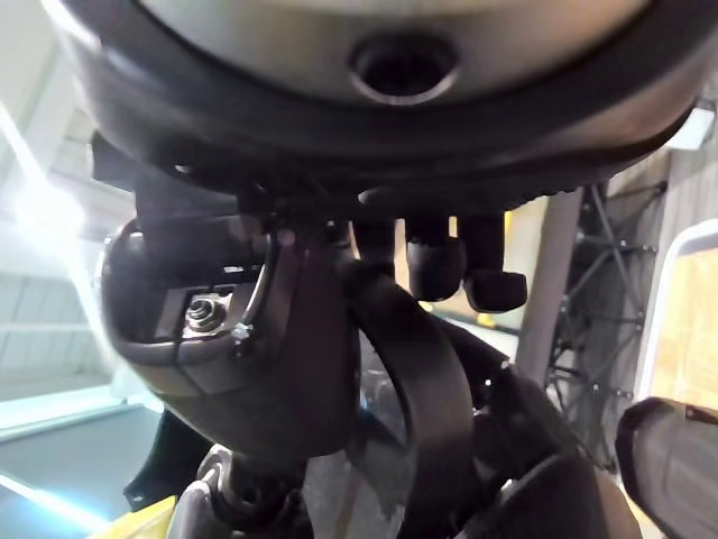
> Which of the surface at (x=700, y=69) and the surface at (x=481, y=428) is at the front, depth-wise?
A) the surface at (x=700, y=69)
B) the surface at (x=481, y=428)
A
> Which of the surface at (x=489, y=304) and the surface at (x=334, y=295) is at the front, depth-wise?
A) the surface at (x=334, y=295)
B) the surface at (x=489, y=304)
A
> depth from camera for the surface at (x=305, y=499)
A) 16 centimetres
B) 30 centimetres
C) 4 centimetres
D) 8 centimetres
D
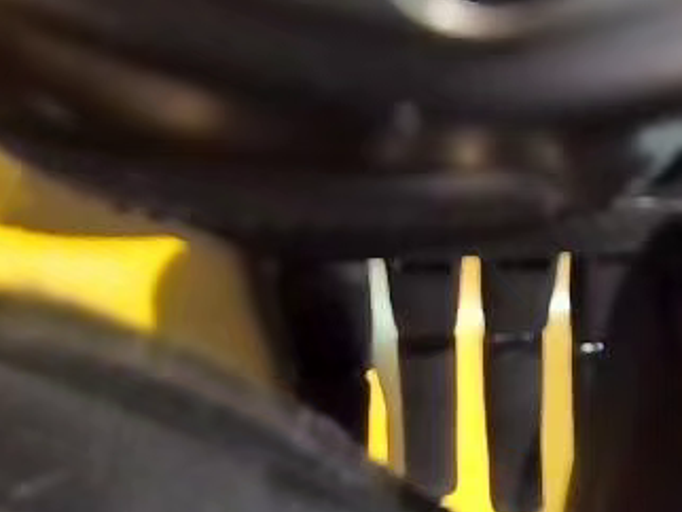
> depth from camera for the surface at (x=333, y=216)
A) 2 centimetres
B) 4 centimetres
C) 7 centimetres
C
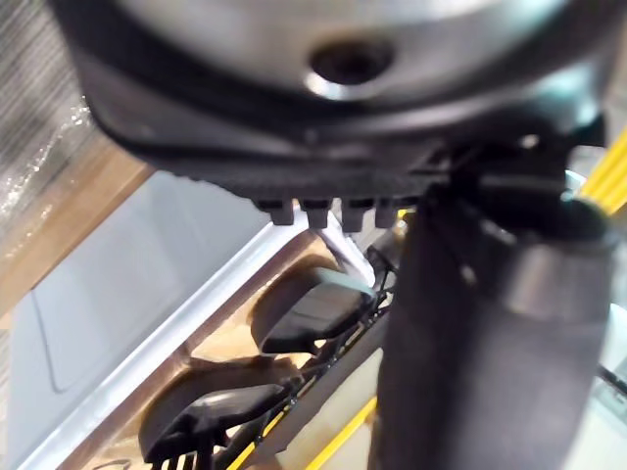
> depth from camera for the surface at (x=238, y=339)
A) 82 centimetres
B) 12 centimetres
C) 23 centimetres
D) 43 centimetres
D
